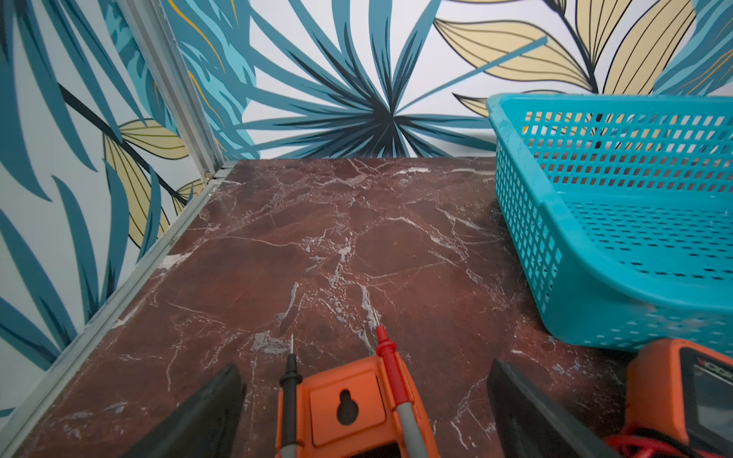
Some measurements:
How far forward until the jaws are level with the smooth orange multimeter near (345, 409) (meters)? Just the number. 0.022
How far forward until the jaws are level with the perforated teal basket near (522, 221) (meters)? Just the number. 0.140
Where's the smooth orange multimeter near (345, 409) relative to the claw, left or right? left
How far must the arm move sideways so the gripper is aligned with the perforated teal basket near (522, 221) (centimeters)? right 13.7
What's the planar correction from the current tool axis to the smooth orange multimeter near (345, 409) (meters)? left 0.011 / down 0.060
